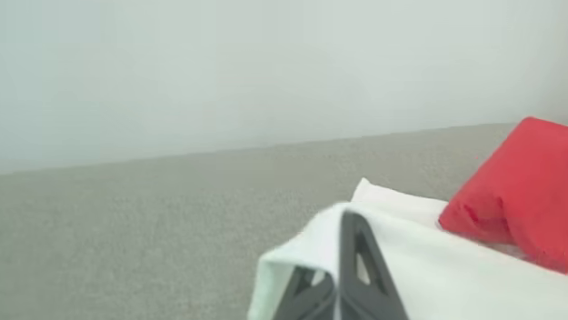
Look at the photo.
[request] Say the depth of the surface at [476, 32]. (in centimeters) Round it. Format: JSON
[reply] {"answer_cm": 59}
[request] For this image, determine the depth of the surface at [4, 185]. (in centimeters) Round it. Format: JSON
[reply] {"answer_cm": 37}
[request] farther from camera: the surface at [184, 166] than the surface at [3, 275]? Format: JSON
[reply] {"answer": true}
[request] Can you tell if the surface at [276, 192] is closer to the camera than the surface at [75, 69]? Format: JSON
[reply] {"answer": true}
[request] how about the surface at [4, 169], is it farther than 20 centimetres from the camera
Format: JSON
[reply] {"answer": true}
